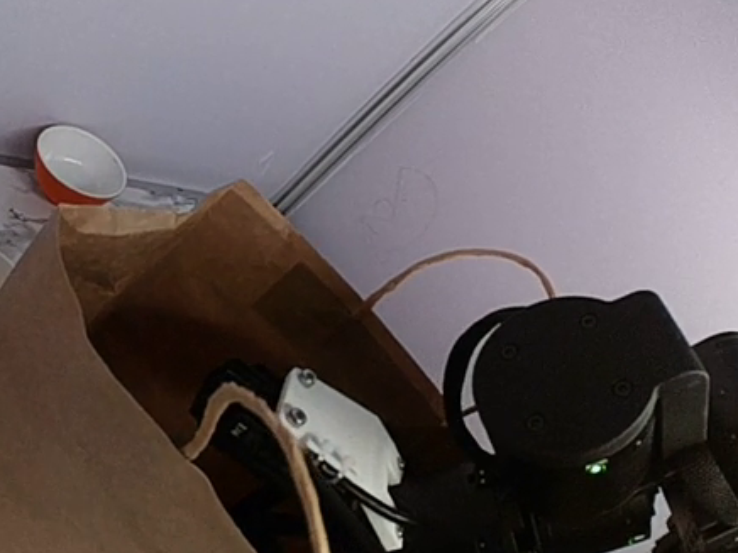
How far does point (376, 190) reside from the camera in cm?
92.7

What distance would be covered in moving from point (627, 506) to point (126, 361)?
24.9 centimetres

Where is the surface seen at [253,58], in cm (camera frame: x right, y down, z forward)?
(-14.7, -28.3, 69.4)

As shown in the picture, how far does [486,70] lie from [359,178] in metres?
0.275

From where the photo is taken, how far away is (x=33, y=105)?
55.3 cm

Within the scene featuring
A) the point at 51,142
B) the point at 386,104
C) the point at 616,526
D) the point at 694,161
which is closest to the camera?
the point at 616,526

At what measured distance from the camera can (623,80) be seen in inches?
28.56

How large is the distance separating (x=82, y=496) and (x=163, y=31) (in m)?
0.559

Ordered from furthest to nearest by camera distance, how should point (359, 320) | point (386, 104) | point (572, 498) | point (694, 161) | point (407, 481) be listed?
point (386, 104) → point (694, 161) → point (359, 320) → point (407, 481) → point (572, 498)

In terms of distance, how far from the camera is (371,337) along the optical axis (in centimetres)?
28.9

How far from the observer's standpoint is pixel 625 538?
19.6cm

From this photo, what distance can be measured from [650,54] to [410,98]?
15.17 inches

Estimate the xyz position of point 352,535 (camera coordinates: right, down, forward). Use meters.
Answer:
(-0.005, 0.095, 0.196)

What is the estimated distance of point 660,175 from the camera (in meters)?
0.696

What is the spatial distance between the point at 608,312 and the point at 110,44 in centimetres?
59.0

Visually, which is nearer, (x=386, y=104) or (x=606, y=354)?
(x=606, y=354)

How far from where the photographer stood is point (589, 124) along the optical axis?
75.1 centimetres

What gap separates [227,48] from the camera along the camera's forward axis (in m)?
0.655

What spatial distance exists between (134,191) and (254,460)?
622 mm

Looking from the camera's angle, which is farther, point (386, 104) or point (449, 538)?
point (386, 104)

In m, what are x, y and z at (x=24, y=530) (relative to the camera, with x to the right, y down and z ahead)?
(-0.149, 0.112, 0.201)

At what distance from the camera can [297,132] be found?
0.872 metres

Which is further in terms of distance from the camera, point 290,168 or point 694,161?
point 290,168
